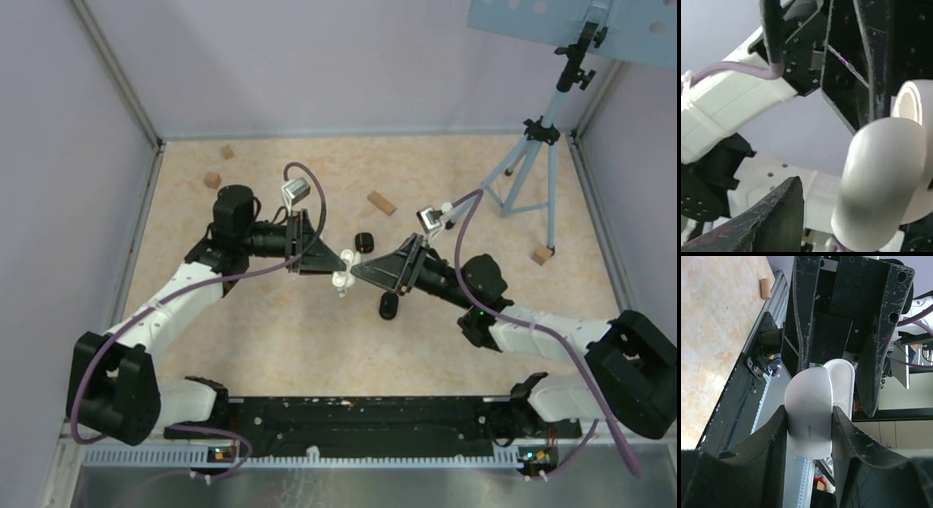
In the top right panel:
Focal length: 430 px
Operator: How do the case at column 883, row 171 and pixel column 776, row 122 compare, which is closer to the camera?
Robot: the case at column 883, row 171
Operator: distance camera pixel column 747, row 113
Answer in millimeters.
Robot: 399 mm
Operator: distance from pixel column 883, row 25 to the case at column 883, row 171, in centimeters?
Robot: 6.8 cm
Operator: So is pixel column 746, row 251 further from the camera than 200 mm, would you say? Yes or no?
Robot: no
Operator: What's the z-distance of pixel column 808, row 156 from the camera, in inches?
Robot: 32.3 in
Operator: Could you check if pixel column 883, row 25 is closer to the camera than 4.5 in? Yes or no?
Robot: no
